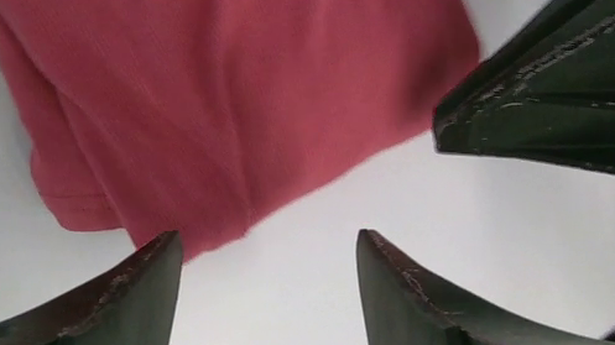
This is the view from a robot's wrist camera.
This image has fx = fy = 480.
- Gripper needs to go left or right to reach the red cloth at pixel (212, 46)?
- Left.
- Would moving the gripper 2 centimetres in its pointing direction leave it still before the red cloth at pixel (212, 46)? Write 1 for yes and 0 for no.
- 1
